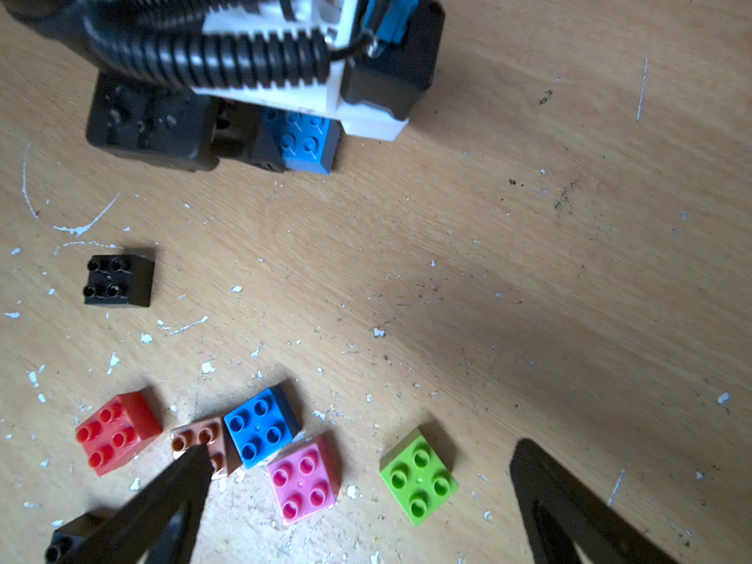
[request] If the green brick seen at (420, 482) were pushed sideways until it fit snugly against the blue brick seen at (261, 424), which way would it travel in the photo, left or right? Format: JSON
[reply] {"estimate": "left"}
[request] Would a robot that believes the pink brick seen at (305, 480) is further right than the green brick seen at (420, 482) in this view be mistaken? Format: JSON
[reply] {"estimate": "yes"}
